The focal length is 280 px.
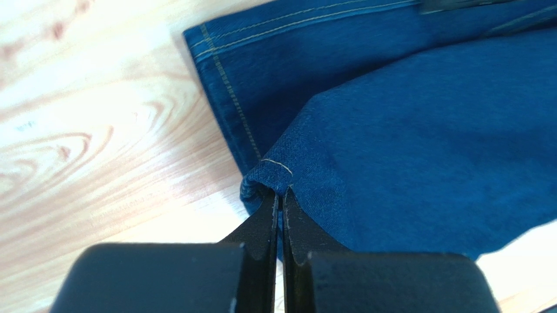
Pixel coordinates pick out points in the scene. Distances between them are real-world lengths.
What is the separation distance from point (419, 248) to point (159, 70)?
0.242 meters

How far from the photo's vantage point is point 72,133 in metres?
0.191

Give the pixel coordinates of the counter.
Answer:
(98, 131)

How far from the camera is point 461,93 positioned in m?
0.212

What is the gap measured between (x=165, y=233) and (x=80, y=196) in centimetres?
6.6

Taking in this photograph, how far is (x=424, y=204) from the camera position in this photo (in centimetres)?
22.3

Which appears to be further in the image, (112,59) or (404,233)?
(404,233)

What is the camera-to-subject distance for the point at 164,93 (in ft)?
0.637

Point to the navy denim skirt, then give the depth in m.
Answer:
(425,131), 0.211 m

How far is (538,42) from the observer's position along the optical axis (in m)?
0.214

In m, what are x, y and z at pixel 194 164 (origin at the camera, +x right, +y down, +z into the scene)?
(-0.066, 0.004, 0.212)

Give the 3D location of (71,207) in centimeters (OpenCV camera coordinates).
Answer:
(-15.4, 3.5, 20.4)

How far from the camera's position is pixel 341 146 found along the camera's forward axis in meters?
0.201

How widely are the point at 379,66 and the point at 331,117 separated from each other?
61 mm

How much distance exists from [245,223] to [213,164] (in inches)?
4.89

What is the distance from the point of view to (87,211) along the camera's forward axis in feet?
0.679

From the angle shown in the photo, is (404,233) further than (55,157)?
Yes

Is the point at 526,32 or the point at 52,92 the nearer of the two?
the point at 52,92

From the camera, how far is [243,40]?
0.192 meters
